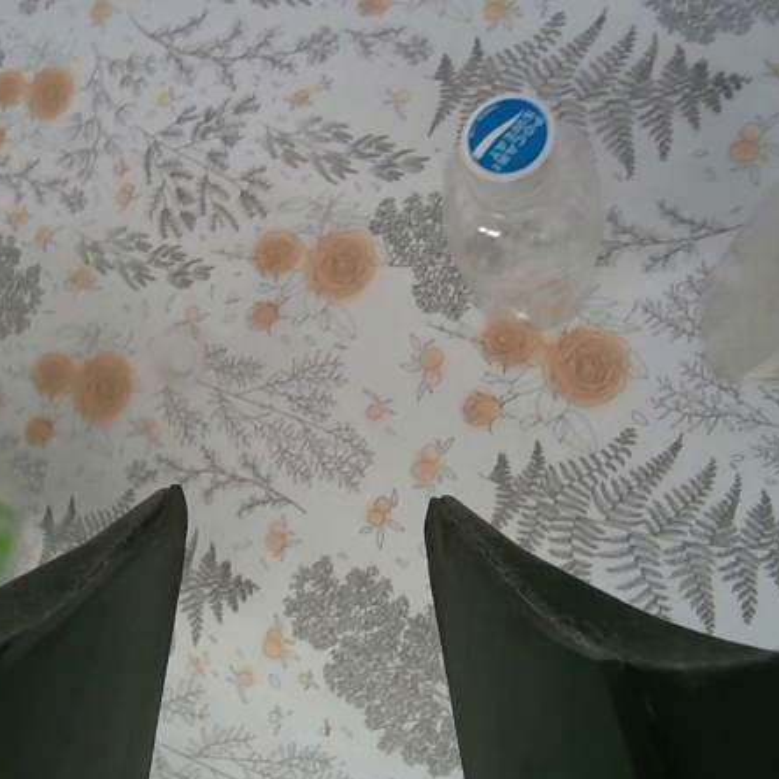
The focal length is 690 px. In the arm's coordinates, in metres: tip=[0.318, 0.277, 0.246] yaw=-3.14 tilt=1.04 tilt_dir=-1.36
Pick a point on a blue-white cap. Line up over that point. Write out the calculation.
Blue-white cap: at (509, 132)
Going straight down, the gripper lands at: (458, 512)
Gap right in the picture ≈ 0.042 m
Gap up in the picture ≈ 0.117 m
Picture right, in the arm's axes = (cos(yaw), sin(yaw)) = (cos(-3.14), sin(-3.14)) = (-1.000, -0.002)
Picture up, in the arm's axes = (-sin(yaw), cos(yaw)) = (0.002, -1.000)
Move = gap right × picture right + gap up × picture up = 0.042 × (-1.000, -0.002) + 0.117 × (0.002, -1.000) = (-0.042, -0.117) m
Target = tip + move = (0.318, 0.277) + (-0.042, -0.117) = (0.276, 0.160) m
Distance to move = √((-0.042)² + (-0.117)²) = 0.124 m
Lined up before the move (within 0.02 m)? 0.124 ≥ 0.02, so no
